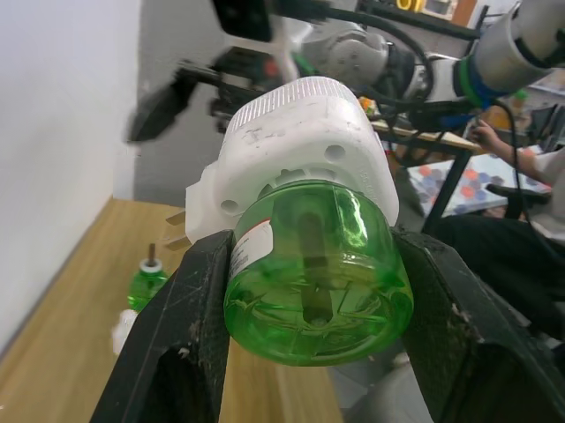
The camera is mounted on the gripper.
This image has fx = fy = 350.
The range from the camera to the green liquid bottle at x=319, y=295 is 6.9cm.
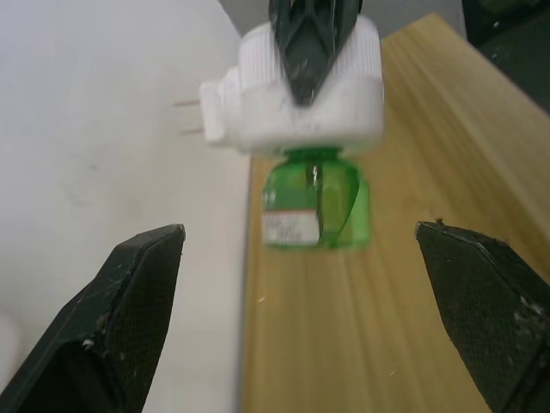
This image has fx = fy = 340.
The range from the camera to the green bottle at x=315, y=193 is 11.1cm.
